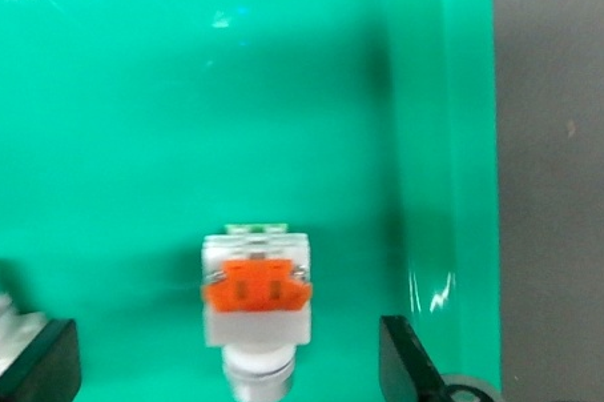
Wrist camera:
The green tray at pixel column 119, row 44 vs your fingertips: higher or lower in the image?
The green tray at pixel column 119, row 44 is higher in the image.
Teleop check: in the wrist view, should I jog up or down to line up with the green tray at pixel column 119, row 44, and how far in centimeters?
Just 10.0cm up.
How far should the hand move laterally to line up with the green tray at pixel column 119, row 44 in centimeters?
For the green tray at pixel column 119, row 44: 4.0cm to the left.
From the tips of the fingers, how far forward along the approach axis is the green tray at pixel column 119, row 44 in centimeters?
Around 2.3cm to go.
